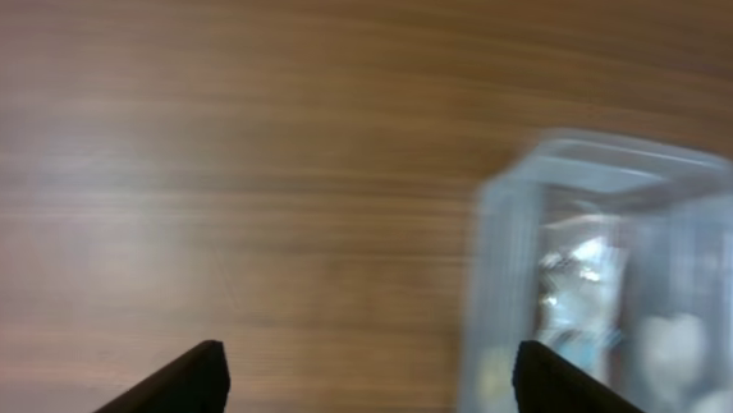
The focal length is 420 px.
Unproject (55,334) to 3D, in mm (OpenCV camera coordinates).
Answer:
(-208, 86, 279)

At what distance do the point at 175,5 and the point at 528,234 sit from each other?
319mm

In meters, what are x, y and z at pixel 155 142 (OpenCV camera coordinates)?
(-0.151, -0.046, 0.299)

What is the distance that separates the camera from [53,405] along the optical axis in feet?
0.90

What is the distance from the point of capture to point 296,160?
12.15 inches

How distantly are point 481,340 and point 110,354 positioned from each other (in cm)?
26.1

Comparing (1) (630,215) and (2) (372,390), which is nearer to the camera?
(2) (372,390)

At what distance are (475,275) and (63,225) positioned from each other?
29.5 cm

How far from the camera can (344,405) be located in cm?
29.3

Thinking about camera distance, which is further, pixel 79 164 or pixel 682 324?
pixel 682 324

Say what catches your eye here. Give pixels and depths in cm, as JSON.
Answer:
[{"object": "blurred container", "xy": [605, 289], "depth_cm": 32.3}]

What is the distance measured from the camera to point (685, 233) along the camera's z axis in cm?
33.5

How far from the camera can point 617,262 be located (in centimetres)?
32.6

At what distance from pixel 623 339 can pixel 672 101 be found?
206 millimetres

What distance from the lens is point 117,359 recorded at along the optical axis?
11.06 inches

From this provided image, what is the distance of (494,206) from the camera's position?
320mm

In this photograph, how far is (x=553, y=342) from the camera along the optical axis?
12.35 inches
